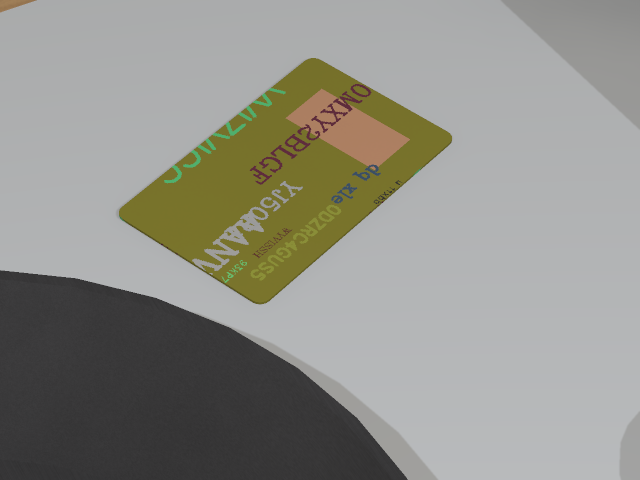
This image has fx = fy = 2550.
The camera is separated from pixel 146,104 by 74.0 cm.
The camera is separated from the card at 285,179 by 71.8 cm.
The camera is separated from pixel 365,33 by 76.2 cm.
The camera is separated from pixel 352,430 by 59.8 cm.
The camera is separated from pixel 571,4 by 77.2 cm.
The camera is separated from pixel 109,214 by 70.9 cm.
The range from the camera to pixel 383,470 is 59.0 cm.
